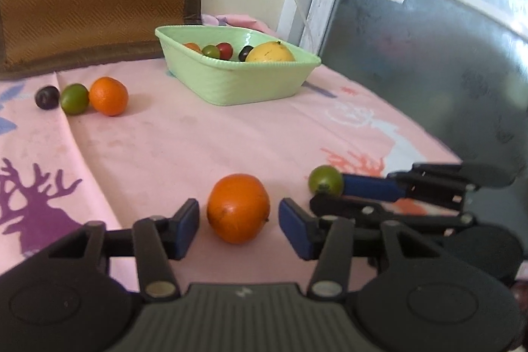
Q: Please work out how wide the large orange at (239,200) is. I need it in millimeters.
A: 36 mm
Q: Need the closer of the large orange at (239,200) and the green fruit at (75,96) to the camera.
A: The large orange
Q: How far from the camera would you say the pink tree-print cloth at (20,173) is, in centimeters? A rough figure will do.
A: 16 cm
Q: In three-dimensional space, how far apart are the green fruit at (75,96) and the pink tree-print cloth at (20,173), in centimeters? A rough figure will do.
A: 9 cm
